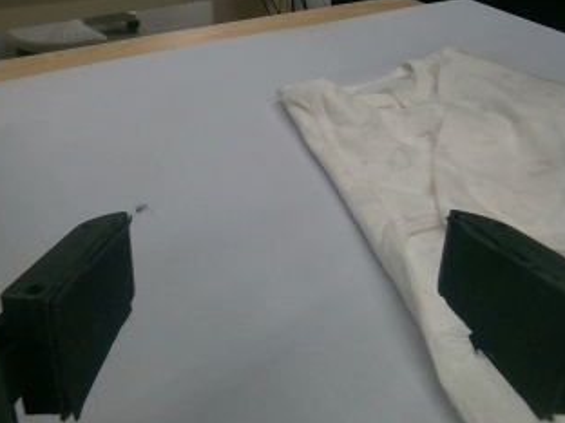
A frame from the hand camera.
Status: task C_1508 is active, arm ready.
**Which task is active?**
Task C_1508

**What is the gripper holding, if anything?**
Nothing, it's empty

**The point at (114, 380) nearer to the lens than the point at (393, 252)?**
Yes.

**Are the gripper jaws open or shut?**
The gripper jaws are open.

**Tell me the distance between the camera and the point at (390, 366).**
15.6 cm.

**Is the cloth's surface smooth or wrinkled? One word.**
Wrinkled

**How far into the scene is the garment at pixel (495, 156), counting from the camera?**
25.8 cm.

